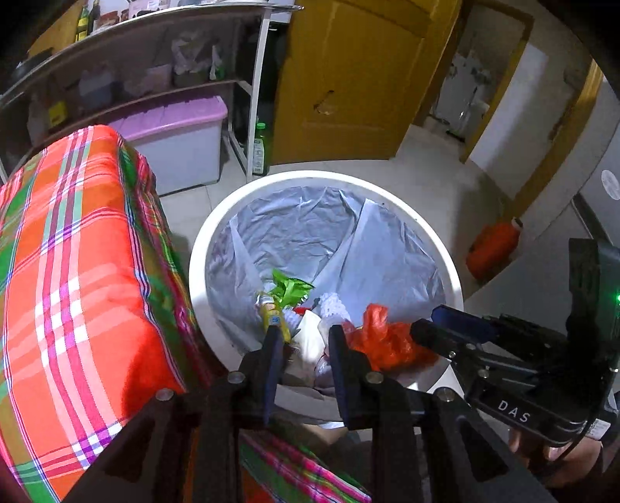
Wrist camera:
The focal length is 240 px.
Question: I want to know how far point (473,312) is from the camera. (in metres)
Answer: ~0.552 meters

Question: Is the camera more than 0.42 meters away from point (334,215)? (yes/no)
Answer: no

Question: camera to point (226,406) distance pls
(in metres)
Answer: ~0.063 meters

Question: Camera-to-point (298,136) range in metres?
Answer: ~0.937 meters

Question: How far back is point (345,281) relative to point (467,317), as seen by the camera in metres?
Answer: ~0.173 meters

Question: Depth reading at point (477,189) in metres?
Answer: ~1.488 meters

